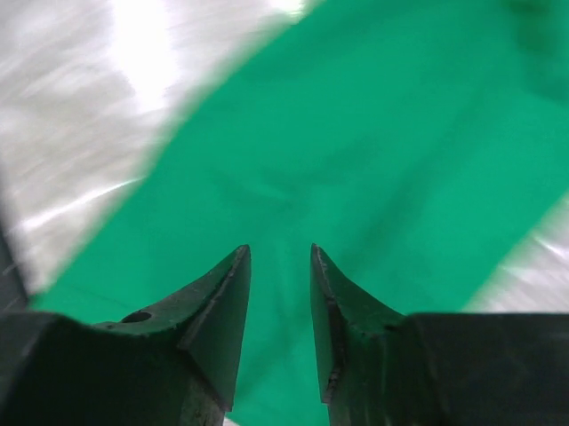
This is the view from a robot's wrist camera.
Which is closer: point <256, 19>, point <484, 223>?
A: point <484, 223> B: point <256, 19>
B
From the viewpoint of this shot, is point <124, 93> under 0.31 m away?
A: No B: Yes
B
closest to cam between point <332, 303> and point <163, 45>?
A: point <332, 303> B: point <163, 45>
A
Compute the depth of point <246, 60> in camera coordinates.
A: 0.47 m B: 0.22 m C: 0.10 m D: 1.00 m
B
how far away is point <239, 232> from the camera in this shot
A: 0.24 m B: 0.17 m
A
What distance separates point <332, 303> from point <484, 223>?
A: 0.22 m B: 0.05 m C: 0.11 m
A
